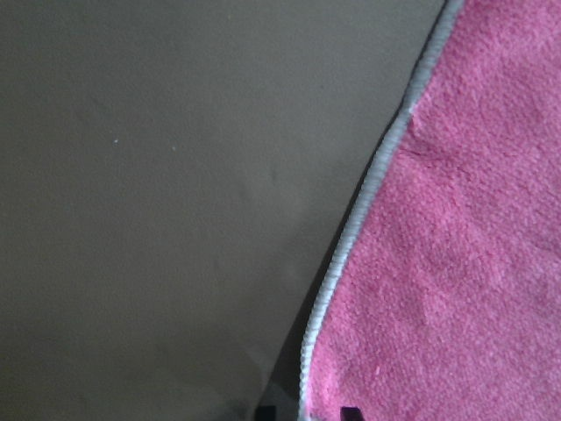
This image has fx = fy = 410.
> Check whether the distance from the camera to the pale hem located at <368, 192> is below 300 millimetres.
yes
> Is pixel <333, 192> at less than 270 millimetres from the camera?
yes
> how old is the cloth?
Can't tell from a photo.
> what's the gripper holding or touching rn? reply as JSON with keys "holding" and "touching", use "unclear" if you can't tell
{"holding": "unclear", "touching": "unclear"}
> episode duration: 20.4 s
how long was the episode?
The episode lasted 20.4 s.
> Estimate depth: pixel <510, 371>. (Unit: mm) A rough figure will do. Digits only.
174
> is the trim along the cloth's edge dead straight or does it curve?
It curves gently as it runs down the edge of the cloth.
